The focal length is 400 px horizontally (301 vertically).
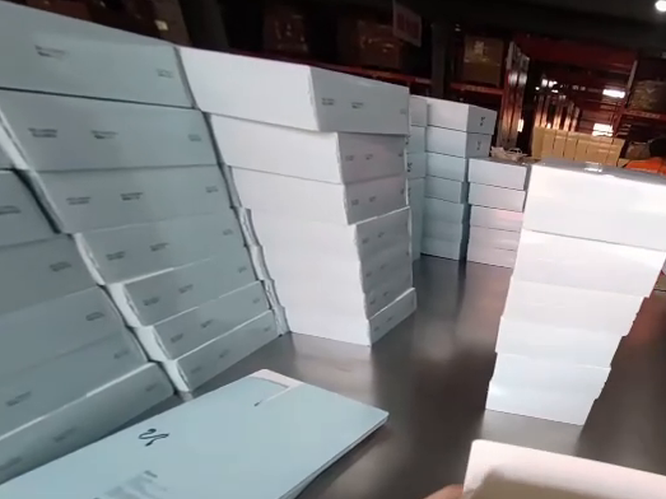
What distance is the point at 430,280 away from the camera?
3.953 ft

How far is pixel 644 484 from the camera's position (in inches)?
5.30

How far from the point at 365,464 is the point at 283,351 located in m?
0.33

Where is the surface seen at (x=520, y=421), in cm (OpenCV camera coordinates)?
(21.1, 29.0, 45.8)

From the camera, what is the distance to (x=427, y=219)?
112.2 centimetres

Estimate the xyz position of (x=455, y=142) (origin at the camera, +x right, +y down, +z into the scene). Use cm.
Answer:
(26.2, -32.7, 101.1)

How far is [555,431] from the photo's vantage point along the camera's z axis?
0.43 metres

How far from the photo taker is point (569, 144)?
3.52 m

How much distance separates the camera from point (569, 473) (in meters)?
0.16

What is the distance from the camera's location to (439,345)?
1.29 metres

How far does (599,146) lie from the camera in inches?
134.76

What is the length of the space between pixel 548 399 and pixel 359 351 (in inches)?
14.85

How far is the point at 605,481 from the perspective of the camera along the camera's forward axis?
146 mm

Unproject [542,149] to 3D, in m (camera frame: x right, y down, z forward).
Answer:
(1.749, -1.276, 3.692)
